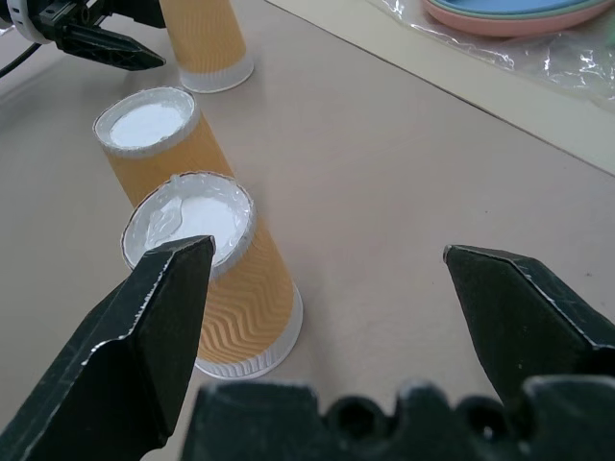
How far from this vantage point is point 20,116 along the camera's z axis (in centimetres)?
35.7

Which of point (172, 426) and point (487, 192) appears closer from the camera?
point (172, 426)

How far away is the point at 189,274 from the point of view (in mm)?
82

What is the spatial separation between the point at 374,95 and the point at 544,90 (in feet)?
0.420

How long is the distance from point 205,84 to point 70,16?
0.112 m

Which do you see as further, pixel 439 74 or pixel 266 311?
pixel 439 74

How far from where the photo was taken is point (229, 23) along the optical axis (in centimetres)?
30.9

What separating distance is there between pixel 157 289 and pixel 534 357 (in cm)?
6.9

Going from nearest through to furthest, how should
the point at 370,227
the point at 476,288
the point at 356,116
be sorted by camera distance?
the point at 476,288 → the point at 370,227 → the point at 356,116

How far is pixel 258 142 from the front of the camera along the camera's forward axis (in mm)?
297

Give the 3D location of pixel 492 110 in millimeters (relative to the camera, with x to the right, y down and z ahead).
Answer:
(144, -90, 284)

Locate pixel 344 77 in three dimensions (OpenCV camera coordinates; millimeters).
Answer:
(38, -137, 336)

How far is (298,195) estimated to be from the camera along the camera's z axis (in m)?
0.261

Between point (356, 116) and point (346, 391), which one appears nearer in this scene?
point (346, 391)

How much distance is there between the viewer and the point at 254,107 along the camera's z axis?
0.326 m

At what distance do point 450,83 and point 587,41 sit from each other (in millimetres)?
107

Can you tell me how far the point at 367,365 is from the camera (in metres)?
0.189

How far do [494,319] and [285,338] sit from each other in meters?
0.122

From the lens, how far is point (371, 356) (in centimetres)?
19.1

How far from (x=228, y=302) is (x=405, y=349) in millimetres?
98

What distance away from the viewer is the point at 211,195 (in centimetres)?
14.4

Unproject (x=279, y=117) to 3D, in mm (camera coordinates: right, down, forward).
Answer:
(-19, -93, 314)

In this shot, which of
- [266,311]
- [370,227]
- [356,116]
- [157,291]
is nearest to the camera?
[157,291]
